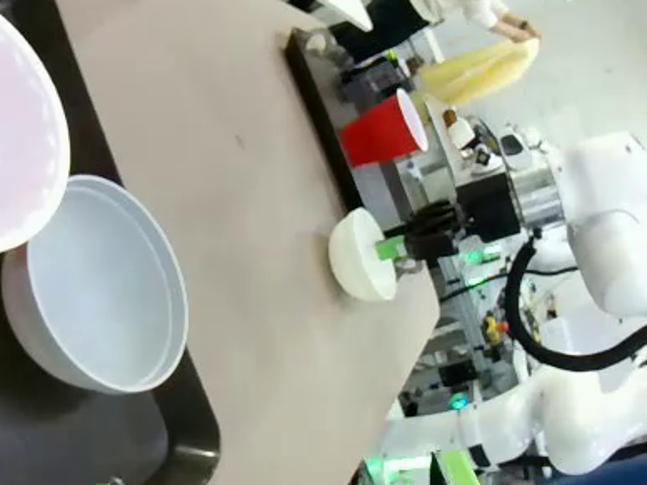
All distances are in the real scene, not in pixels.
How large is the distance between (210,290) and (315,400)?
17.5 centimetres

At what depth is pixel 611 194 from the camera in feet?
2.17

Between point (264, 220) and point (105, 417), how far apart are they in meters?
0.30

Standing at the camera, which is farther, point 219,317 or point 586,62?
point 586,62

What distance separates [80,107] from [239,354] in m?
0.23

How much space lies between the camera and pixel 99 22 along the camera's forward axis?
435mm

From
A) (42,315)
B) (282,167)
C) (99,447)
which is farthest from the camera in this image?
(282,167)

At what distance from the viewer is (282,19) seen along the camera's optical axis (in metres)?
0.88

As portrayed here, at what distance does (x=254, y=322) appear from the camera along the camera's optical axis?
50.4 cm

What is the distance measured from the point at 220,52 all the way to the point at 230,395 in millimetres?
376

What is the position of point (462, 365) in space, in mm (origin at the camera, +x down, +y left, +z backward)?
(571, -659, -2752)

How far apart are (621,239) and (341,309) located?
339 millimetres

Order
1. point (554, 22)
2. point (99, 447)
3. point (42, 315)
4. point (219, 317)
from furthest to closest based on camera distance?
1. point (554, 22)
2. point (219, 317)
3. point (99, 447)
4. point (42, 315)

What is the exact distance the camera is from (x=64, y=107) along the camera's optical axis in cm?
34.7

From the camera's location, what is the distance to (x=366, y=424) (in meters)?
0.66

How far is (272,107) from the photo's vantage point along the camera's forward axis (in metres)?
0.71

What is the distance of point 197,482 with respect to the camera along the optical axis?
1.103 feet

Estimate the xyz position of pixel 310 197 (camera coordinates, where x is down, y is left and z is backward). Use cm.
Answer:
(-5.4, 1.4, -72.4)

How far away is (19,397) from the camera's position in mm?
263

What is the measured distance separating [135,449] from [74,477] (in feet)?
0.17

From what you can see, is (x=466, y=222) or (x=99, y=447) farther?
(x=466, y=222)

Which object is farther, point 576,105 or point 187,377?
point 576,105

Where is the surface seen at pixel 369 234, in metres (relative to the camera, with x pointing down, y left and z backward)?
(-0.010, -0.056, -0.730)
